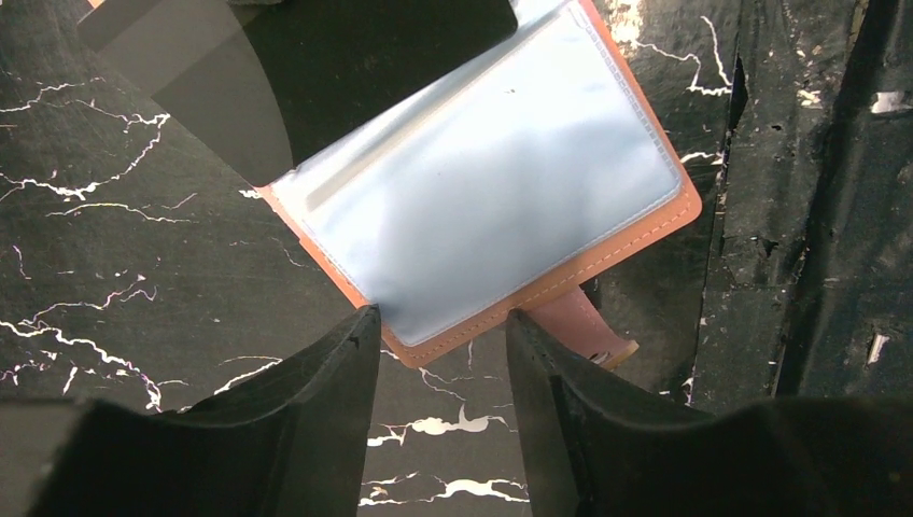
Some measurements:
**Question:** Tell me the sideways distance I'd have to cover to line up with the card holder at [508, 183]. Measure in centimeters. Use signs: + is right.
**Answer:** +1.8

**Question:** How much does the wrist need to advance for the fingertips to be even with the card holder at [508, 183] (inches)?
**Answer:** 0.5

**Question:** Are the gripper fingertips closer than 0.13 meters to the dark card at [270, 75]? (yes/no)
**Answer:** yes

